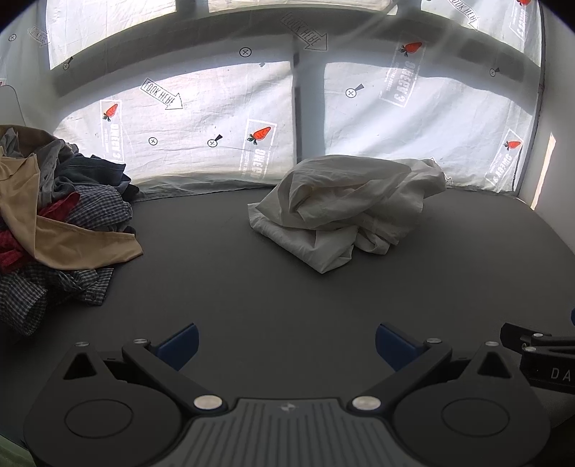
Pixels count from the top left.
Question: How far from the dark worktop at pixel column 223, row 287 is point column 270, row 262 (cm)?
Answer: Approximately 10.5 cm.

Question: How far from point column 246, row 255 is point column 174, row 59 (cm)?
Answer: Approximately 54.7 cm.

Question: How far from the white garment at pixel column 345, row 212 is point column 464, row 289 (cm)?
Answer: Approximately 28.1 cm.

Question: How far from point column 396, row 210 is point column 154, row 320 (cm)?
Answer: Approximately 49.4 cm.

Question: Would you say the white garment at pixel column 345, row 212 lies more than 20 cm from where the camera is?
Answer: Yes.

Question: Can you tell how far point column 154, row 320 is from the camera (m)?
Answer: Approximately 0.417 m.

